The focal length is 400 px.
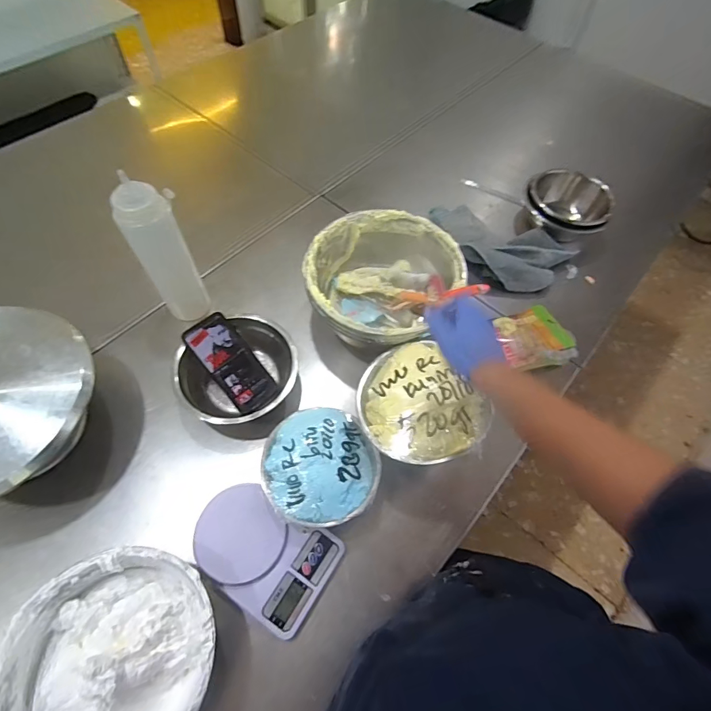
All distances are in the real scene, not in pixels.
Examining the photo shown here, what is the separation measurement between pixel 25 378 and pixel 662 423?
74.70 inches

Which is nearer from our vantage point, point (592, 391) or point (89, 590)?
point (89, 590)

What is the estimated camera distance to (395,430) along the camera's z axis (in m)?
0.571

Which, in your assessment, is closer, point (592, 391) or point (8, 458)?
point (8, 458)

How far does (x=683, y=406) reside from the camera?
1549mm

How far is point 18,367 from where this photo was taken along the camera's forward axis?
0.559m

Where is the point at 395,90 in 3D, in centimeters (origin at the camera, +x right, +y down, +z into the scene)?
(21.5, -142.6, 216.3)

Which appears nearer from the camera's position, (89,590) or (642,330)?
(89,590)

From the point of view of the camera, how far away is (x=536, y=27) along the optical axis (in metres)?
2.120

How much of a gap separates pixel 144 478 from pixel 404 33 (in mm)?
2273

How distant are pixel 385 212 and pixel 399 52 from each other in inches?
70.93

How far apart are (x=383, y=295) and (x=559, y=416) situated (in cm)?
40.3

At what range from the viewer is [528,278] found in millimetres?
795

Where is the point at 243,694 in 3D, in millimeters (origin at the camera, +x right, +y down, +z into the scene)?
(-140, 424, 502)

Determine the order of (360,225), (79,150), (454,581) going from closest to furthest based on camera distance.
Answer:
(454,581) < (360,225) < (79,150)

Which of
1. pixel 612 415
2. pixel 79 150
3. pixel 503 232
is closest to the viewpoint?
pixel 503 232

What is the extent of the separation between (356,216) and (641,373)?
146.7 cm

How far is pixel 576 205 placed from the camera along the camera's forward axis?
0.921 metres

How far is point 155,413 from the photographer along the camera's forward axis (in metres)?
0.676

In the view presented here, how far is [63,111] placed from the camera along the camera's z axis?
6.868 ft

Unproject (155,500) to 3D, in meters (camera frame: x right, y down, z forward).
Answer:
(-0.298, 0.216, 0.599)

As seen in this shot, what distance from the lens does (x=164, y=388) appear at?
0.693 m

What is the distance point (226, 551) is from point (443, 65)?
2.124 metres
